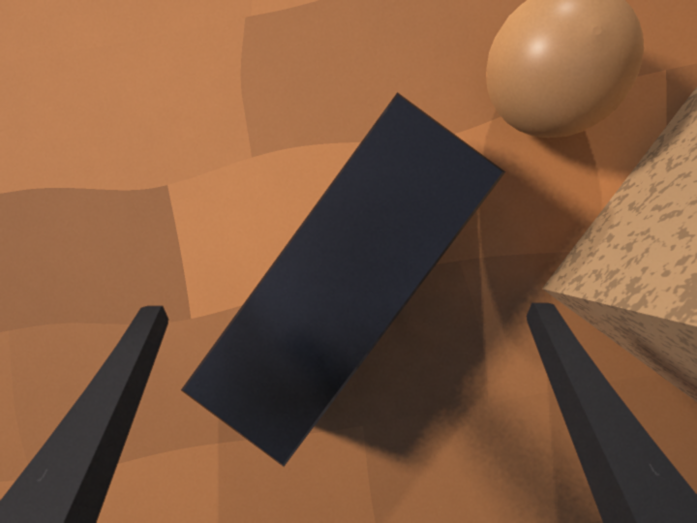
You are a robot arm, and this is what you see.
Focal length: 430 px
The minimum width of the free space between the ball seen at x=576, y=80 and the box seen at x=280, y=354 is 0.017 metres.
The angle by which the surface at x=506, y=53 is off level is 64°.
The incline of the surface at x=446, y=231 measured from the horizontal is 0°.
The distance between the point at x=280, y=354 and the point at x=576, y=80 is 0.104 metres.
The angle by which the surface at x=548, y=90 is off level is 50°.
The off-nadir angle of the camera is 3°.
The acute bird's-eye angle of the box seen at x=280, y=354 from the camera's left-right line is 54°.
